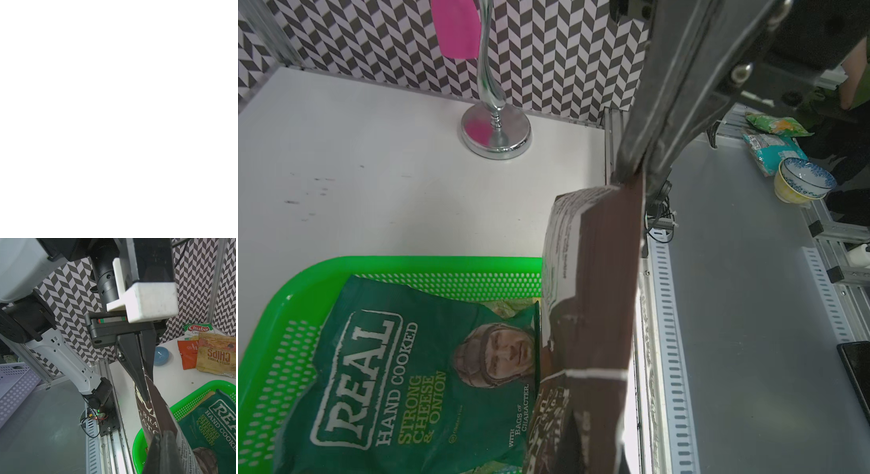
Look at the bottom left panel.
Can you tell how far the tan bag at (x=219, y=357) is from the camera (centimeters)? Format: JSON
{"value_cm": 52}
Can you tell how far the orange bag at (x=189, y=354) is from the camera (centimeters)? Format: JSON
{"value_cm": 59}
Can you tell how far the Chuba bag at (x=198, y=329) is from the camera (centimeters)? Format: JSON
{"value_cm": 71}
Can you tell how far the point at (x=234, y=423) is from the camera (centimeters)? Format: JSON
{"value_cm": 29}
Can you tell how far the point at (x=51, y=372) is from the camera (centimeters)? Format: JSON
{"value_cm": 76}
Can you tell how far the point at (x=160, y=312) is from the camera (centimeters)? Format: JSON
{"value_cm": 9}
